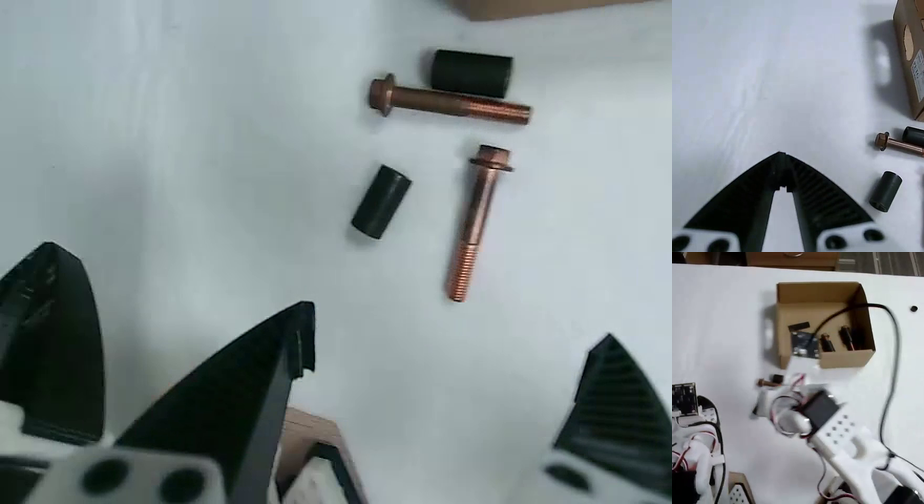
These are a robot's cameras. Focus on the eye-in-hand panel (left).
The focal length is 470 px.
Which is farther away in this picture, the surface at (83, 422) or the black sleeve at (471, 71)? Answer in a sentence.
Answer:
Given the surface at (83, 422) and the black sleeve at (471, 71), the farther one from the lens is the black sleeve at (471, 71).
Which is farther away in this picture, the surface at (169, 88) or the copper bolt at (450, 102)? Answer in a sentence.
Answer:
Given the surface at (169, 88) and the copper bolt at (450, 102), the farther one from the lens is the surface at (169, 88).
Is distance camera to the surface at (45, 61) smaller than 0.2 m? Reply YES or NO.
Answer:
NO
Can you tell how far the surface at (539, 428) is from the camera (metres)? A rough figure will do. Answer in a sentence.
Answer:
The z-distance from the camera to the surface at (539, 428) is 0.23 m.
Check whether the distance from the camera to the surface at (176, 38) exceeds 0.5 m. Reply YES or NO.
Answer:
NO
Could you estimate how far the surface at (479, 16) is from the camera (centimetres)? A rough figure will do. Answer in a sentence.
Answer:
The estimated depth of the surface at (479, 16) from the camera is 22 cm.
